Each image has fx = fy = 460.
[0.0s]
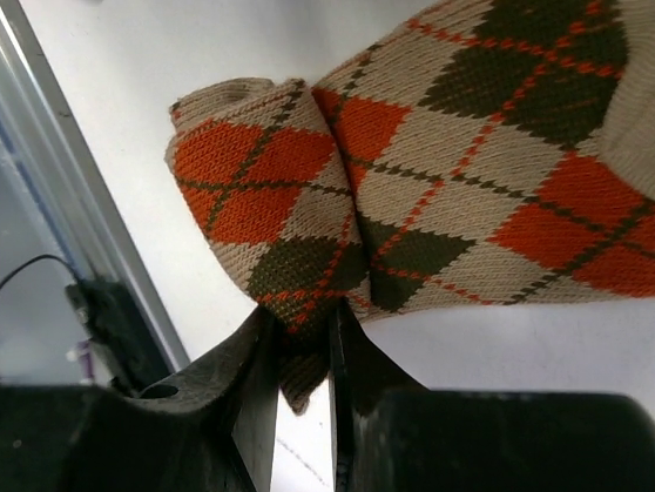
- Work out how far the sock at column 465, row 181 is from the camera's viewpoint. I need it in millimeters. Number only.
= 113
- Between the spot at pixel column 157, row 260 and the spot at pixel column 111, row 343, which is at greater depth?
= spot at pixel column 111, row 343
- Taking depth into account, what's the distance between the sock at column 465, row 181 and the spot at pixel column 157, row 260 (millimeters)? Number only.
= 177
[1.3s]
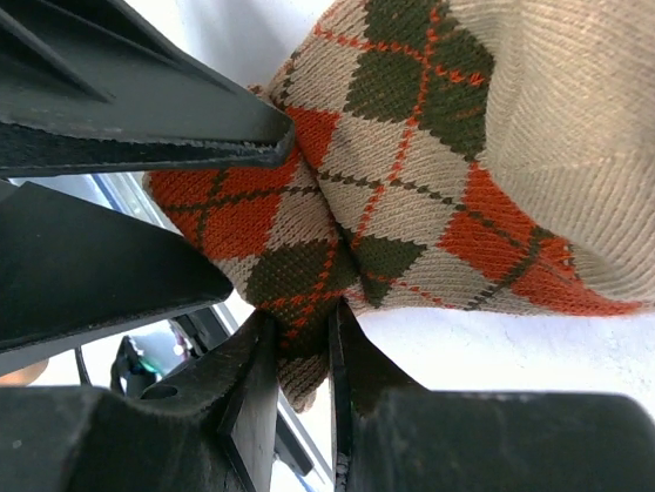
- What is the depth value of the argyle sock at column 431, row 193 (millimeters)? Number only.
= 101
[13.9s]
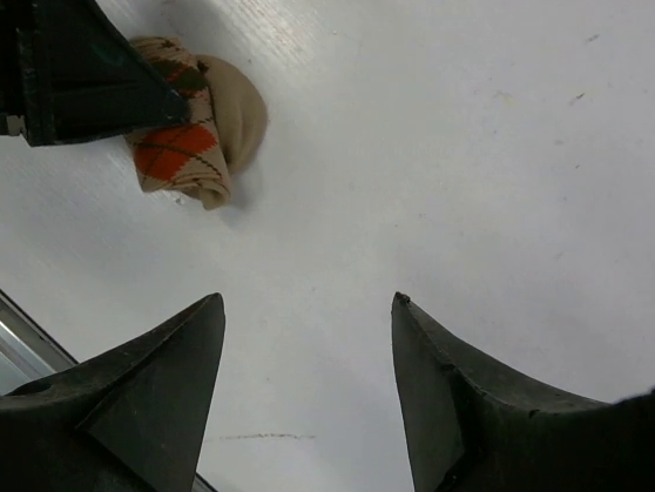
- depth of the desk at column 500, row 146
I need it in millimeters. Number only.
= 300
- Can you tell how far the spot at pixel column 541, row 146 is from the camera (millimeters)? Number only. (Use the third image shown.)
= 300
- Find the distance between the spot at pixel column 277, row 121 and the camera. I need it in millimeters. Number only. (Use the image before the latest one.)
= 97
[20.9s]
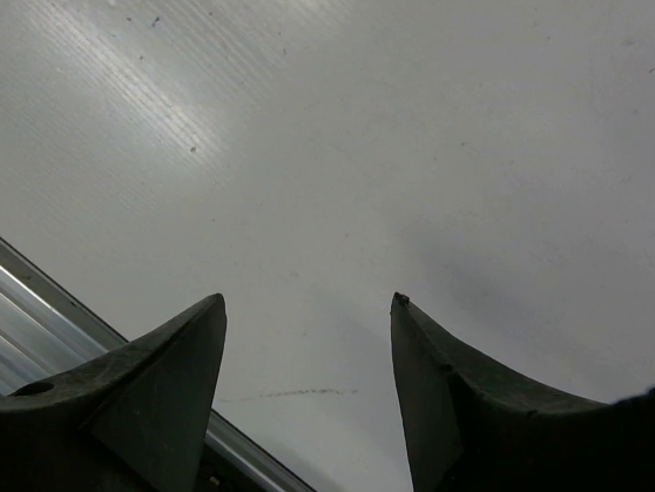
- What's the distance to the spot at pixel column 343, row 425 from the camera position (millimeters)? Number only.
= 327
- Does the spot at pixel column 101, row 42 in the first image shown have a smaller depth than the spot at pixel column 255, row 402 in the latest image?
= Yes
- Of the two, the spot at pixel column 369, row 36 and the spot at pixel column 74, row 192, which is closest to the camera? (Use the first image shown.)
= spot at pixel column 369, row 36
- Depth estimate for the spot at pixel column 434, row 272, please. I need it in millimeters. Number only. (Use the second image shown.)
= 113
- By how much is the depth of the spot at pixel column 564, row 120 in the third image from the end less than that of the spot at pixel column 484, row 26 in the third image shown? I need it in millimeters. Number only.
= 235
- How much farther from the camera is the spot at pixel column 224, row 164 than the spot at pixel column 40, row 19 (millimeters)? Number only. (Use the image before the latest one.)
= 94
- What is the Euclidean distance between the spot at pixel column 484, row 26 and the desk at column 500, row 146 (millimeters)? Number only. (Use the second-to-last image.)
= 75
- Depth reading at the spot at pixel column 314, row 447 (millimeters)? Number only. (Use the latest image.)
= 334
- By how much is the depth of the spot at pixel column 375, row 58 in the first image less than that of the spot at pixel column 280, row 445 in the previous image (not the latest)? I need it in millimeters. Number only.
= 223
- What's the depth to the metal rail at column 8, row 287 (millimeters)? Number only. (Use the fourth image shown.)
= 317
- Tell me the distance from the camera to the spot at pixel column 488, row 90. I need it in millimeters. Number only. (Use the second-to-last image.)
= 295
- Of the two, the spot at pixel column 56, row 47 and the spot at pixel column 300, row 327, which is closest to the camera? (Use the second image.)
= spot at pixel column 56, row 47
